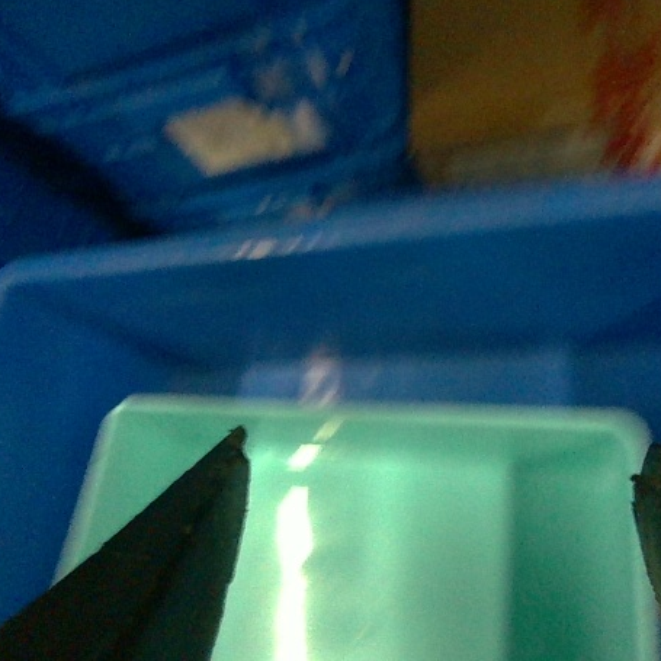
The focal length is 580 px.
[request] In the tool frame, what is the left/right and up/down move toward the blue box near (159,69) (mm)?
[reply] Left: 190mm, up: 17mm
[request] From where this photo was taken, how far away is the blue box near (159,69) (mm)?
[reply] Roughly 445mm
